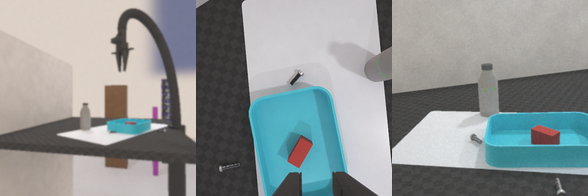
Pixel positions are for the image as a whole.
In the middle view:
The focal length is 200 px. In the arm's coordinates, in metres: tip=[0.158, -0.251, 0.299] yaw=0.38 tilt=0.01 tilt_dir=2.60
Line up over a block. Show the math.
Block: pixel (300, 151)
Going straight down, the gripper lands at: (306, 124)
Offset right in the image ≈ -0.014 m
Offset up in the image ≈ -0.048 m
Image right, in the arm's axes = (cos(yaw), sin(yaw)) = (cos(0.38), sin(0.38)) = (0.929, 0.371)
Image up, in the arm's axes = (-sin(yaw), cos(yaw)) = (-0.371, 0.929)
Move = offset right × image right + offset up × image up = -0.014 × (0.929, 0.371) + (-0.048) × (-0.371, 0.929) = (0.005, -0.050) m
Target = tip + move = (0.158, -0.251) + (0.005, -0.050) = (0.163, -0.301) m
Distance to move = √(0.005² + (-0.050)²) = 0.050 m
Lined up before the move (within 0.02 m)? 0.050 ≥ 0.02, so no
